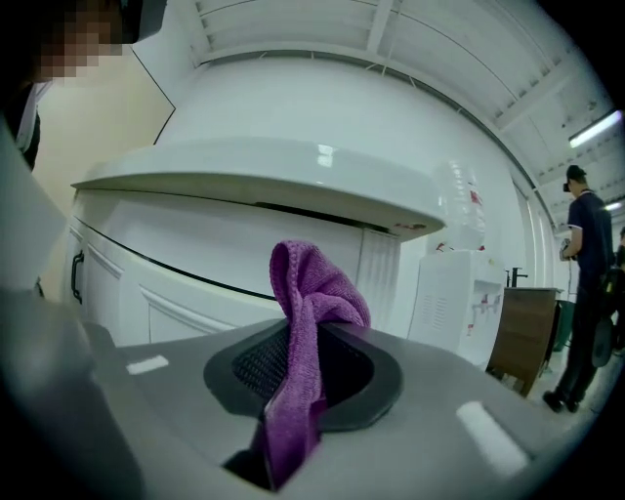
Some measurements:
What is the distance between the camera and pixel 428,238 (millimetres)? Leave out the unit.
633
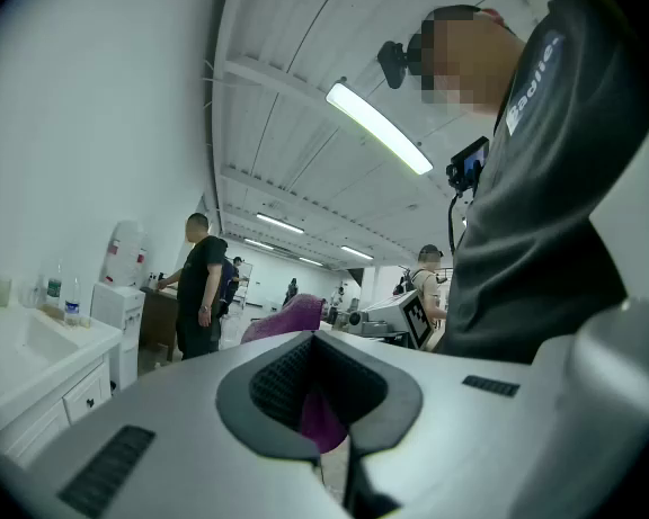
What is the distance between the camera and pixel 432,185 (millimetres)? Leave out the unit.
1795
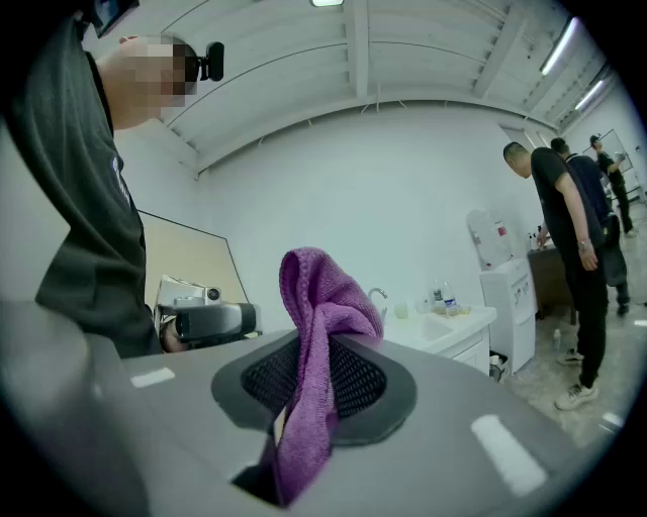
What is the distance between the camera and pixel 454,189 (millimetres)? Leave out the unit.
1018
